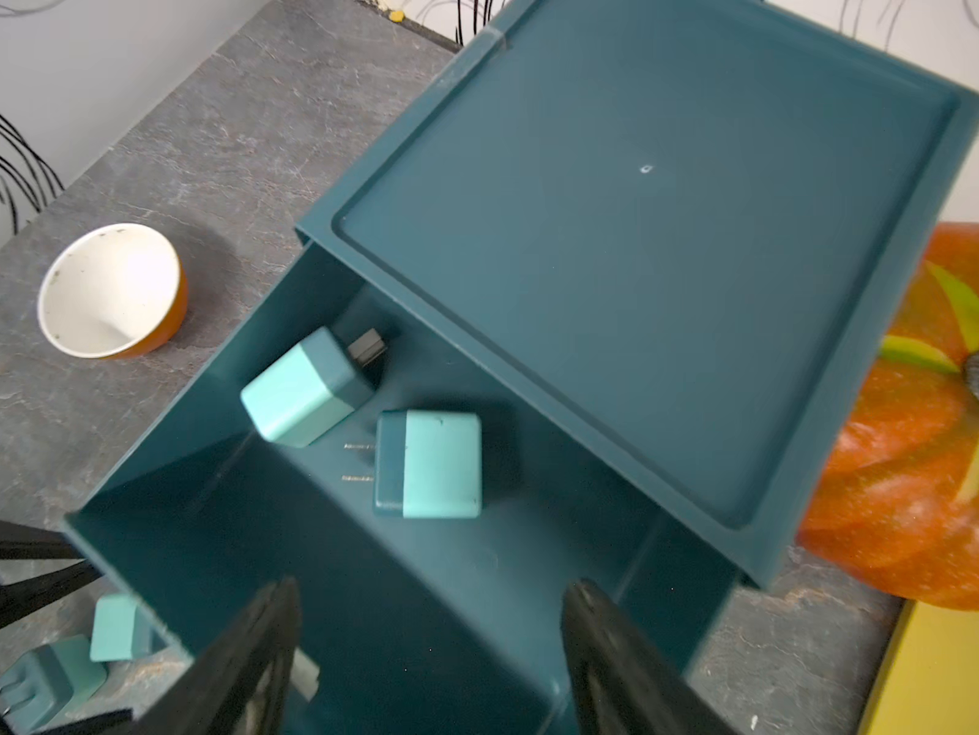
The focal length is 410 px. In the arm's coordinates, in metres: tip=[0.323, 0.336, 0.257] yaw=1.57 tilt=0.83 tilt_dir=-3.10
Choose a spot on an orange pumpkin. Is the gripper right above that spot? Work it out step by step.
Orange pumpkin: pixel (896, 465)
Spot straight below the gripper: (441, 568)
Offset right in the picture: about 0.242 m
Offset up in the picture: about 0.046 m
Picture right, in the arm's axes = (cos(yaw), sin(yaw)) = (cos(1.57), sin(1.57)) = (0.001, 1.000)
Picture up, in the arm's axes = (-sin(yaw), cos(yaw)) = (-1.000, 0.001)
Move = offset right * picture right + offset up * picture up = 0.242 * (0.001, 1.000) + 0.046 * (-1.000, 0.001) = (-0.046, 0.242) m
Target = tip + move = (0.323, 0.336) + (-0.046, 0.242) = (0.277, 0.578) m
Distance to move = sqrt((-0.046)^2 + 0.242^2) = 0.246 m
Lined up (within 0.02 m)? 0.246 >= 0.02, so no
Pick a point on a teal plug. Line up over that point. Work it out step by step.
Teal plug: pixel (308, 391)
Spot straight below the gripper: (441, 568)
Offset right in the picture: about -0.053 m
Offset up in the picture: about 0.064 m
Picture right, in the arm's axes = (cos(yaw), sin(yaw)) = (cos(1.57), sin(1.57)) = (0.001, 1.000)
Picture up, in the arm's axes = (-sin(yaw), cos(yaw)) = (-1.000, 0.001)
Move = offset right * picture right + offset up * picture up = -0.053 * (0.001, 1.000) + 0.064 * (-1.000, 0.001) = (-0.064, -0.053) m
Target = tip + move = (0.323, 0.336) + (-0.064, -0.053) = (0.259, 0.283) m
Distance to move = sqrt((-0.064)^2 + (-0.053)^2) = 0.083 m
Lined up already (within 0.02 m)? 0.083 >= 0.02, so no
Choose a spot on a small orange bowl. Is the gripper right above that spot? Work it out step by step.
Small orange bowl: pixel (112, 297)
Spot straight below the gripper: (441, 568)
Offset right in the picture: about -0.307 m
Offset up in the picture: about 0.203 m
Picture right, in the arm's axes = (cos(yaw), sin(yaw)) = (cos(1.57), sin(1.57)) = (0.001, 1.000)
Picture up, in the arm's axes = (-sin(yaw), cos(yaw)) = (-1.000, 0.001)
Move = offset right * picture right + offset up * picture up = -0.307 * (0.001, 1.000) + 0.203 * (-1.000, 0.001) = (-0.203, -0.307) m
Target = tip + move = (0.323, 0.336) + (-0.203, -0.307) = (0.120, 0.029) m
Distance to move = sqrt((-0.203)^2 + (-0.307)^2) = 0.368 m
Lined up (within 0.02 m)? 0.368 >= 0.02, so no
